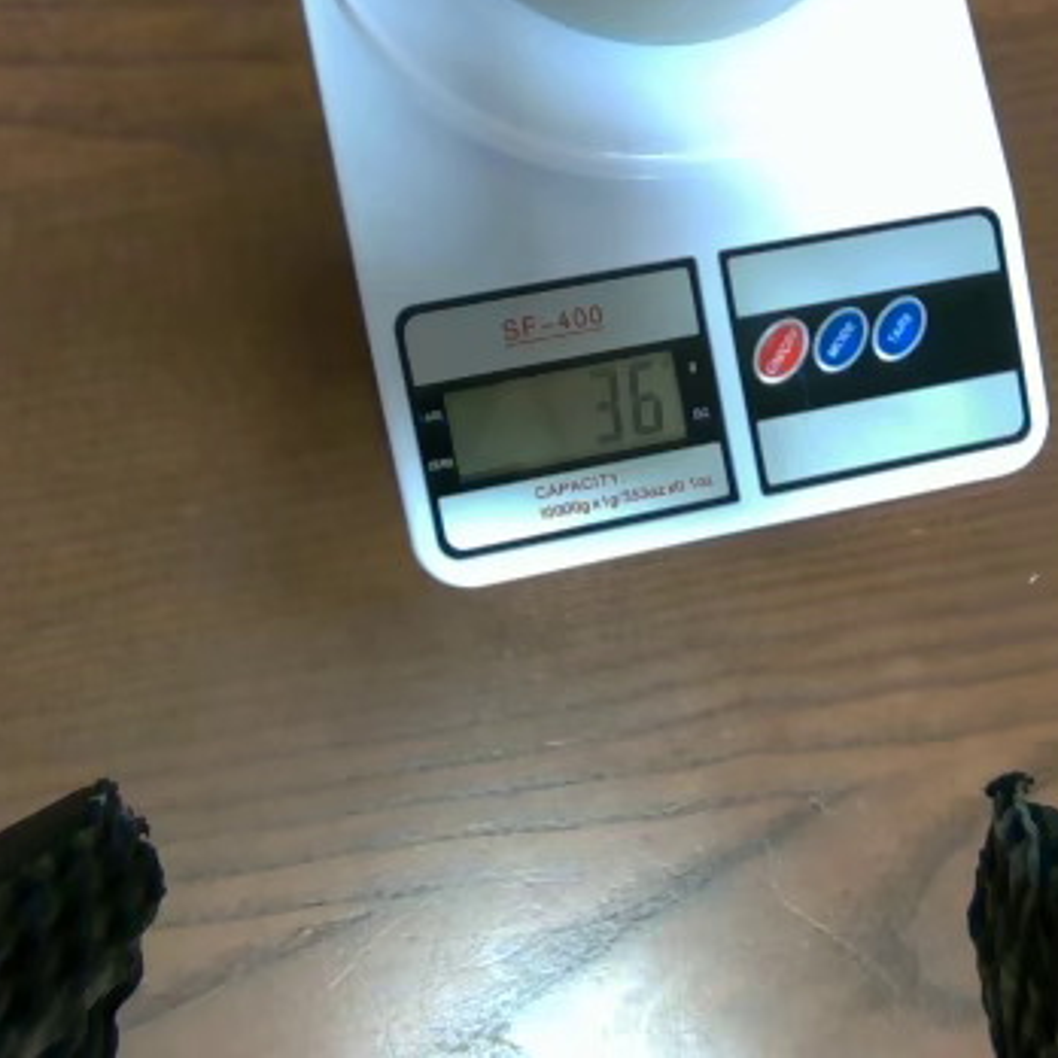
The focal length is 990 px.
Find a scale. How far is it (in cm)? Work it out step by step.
Pixel: (673, 530)
Edges: (359, 282), (1006, 152)
Size in the image = sqrt((1006 - 359)^2 + (282 - 152)^2) = 660 px
Real size ≈ 15.2 cm
Depth = focal length * real size / size in the image = 990 * 15.2 / 660 = 22.8 cm
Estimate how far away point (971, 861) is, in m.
0.237
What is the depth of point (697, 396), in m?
0.220
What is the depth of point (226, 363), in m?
0.227
